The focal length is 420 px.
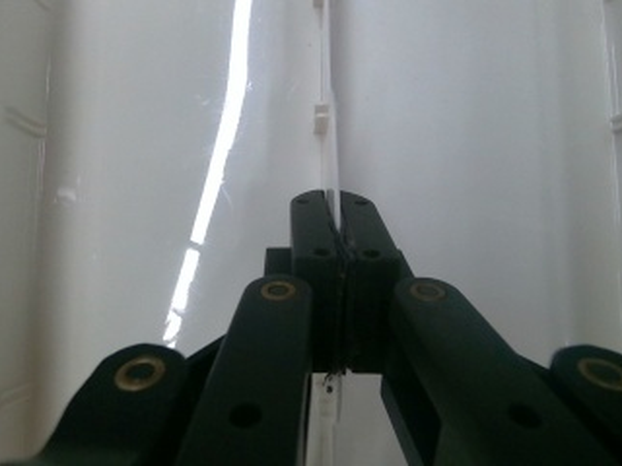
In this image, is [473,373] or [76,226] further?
[76,226]

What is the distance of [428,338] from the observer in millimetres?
69

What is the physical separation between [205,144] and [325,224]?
0.311ft

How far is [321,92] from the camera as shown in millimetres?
179

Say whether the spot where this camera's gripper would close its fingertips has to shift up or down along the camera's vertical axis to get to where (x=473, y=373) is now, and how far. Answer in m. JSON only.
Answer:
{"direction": "down", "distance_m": 0.018}

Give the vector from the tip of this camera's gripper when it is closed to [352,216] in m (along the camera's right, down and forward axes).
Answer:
(0.004, -0.007, 0.003)

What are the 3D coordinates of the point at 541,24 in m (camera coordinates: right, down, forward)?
(0.098, -0.089, 0.181)

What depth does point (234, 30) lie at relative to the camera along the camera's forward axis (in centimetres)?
18.3

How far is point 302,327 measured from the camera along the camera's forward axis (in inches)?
2.77

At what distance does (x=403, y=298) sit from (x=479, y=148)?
0.120 meters

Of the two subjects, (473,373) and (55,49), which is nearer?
(473,373)

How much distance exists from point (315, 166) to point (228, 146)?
3.8 cm

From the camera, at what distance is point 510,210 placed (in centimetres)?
17.6

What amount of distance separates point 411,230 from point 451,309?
0.329 ft

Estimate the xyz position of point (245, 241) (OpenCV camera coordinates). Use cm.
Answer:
(-2.7, 0.4, 17.7)

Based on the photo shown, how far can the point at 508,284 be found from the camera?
17.3 cm

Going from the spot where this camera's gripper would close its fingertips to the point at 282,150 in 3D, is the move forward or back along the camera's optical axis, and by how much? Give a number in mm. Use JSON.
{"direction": "forward", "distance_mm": 67}

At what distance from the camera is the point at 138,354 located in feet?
0.213

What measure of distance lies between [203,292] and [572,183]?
6.31 inches

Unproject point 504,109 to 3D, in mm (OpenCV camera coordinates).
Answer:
(81, -52, 179)

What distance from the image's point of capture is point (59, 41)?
185 millimetres

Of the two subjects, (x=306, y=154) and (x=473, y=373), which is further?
(x=306, y=154)

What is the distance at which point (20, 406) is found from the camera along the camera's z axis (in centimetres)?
16.9

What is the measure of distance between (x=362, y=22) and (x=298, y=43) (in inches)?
1.14

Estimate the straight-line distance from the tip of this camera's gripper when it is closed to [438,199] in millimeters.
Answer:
80
